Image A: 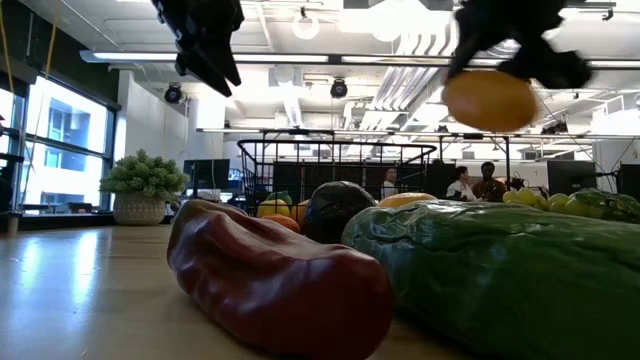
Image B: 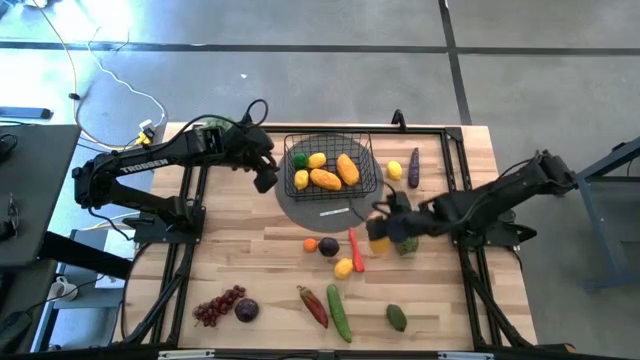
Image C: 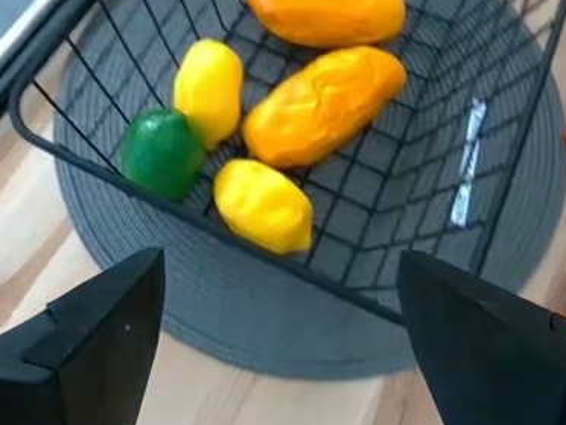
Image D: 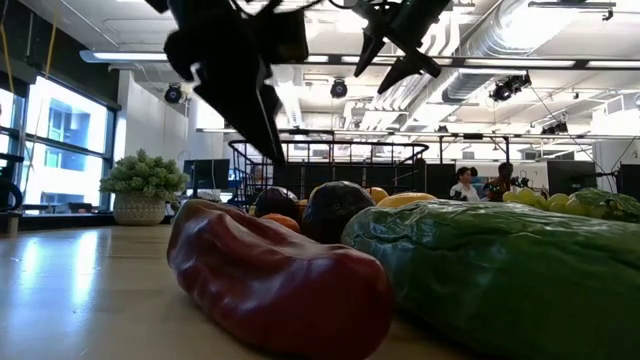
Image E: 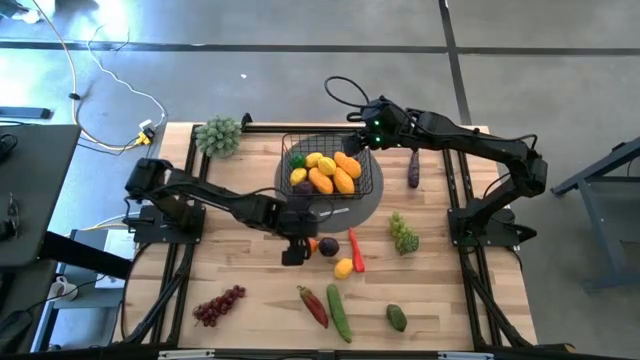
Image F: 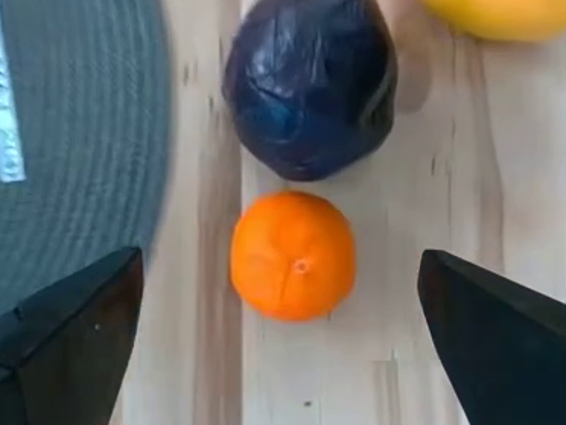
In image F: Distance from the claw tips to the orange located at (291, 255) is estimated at 45 millimeters.
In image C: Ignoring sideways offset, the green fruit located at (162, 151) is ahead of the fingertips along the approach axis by 181 millimeters.
